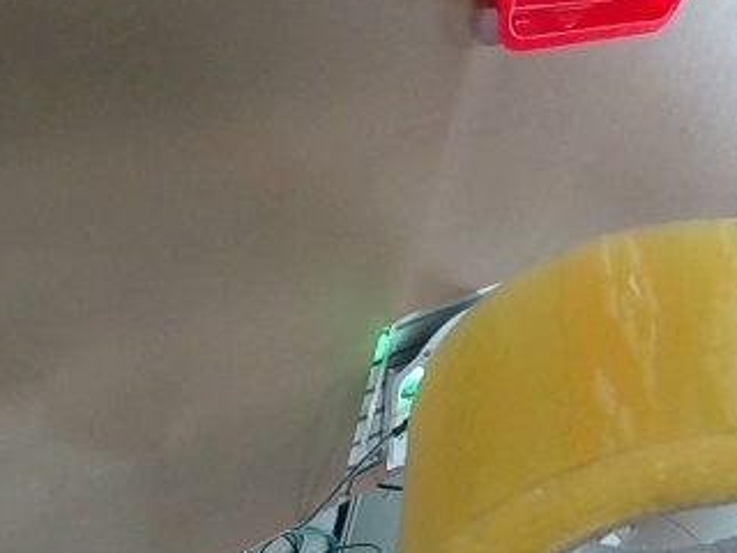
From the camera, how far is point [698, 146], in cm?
115.2 cm
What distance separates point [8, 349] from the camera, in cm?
63.3 cm
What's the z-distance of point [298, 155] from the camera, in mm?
697 mm
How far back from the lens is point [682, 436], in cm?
10.9 cm
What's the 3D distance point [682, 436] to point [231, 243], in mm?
616 mm
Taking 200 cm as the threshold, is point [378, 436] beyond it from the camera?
no
